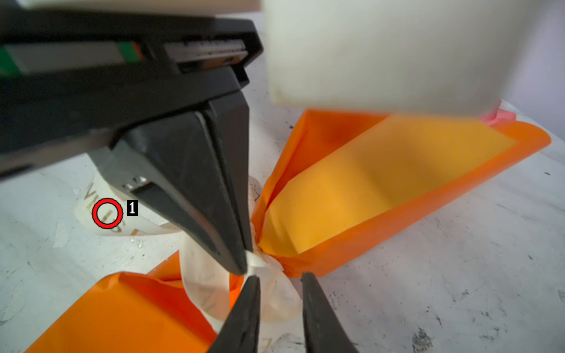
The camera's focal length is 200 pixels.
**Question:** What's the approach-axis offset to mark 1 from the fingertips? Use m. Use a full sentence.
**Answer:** Projected onto the approach axis, the distance from the fingertips to mark 1 comes to 0.03 m.

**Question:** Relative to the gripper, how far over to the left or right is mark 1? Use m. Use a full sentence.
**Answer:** The left-right offset of mark 1 with respect to the end effector is 0.09 m to the left.

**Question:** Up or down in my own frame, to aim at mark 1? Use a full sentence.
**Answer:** In the camera picture, the vertical way to aim at mark 1 is up.

